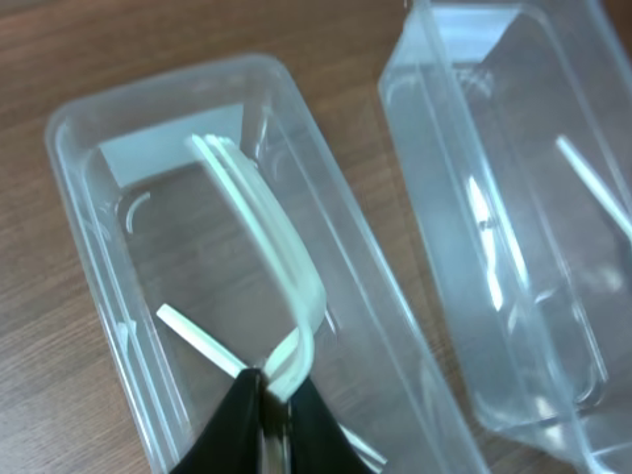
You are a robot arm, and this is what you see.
Give me the range from the camera to point (414,170). Give it in cm. Return JSON. -> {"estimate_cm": 33.9}
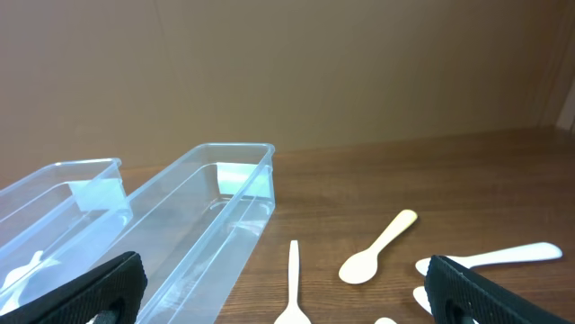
Give me the range from the camera to point (442,96). Give it in cm. Return JSON. -> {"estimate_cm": 57.8}
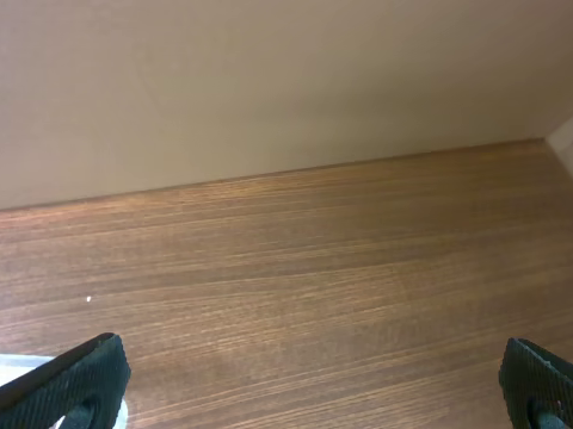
Give me the range from the camera to point (267,257). Give it in cm. Return JSON. -> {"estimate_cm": 39.8}
